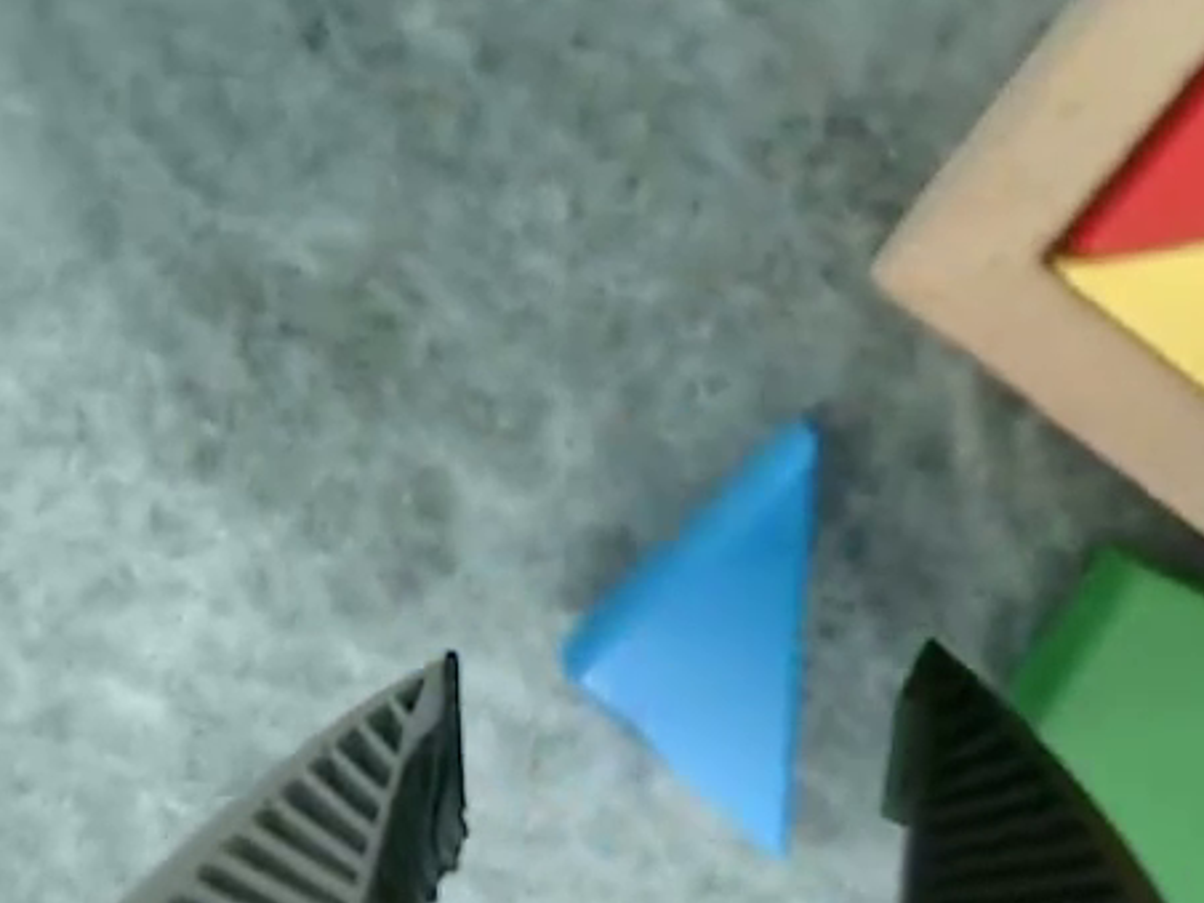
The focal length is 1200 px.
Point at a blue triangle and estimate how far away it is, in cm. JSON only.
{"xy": [723, 624], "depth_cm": 12.2}
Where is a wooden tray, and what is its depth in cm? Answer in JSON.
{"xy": [1024, 302], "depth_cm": 10.8}
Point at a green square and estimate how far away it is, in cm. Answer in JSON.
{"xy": [1192, 741], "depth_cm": 12.4}
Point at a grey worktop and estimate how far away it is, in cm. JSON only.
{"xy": [62, 249], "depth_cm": 11.8}
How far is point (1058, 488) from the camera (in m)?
0.124
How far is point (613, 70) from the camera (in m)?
0.110
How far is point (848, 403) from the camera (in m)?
0.121
